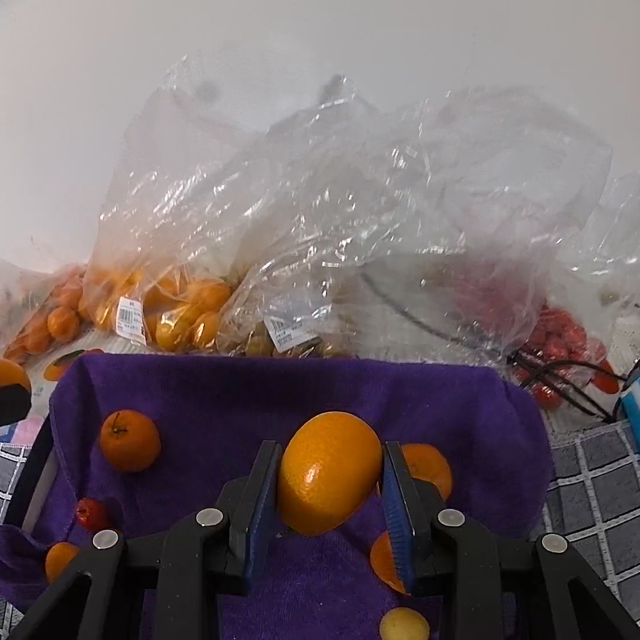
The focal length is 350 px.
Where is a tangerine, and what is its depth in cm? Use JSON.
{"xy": [331, 461], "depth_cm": 10.0}
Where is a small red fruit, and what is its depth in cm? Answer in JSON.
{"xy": [91, 515], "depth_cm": 16.9}
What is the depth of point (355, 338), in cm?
25.1
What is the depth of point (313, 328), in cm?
25.5
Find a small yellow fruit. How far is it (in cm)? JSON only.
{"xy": [404, 628], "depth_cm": 12.4}
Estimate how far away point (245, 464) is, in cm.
21.1
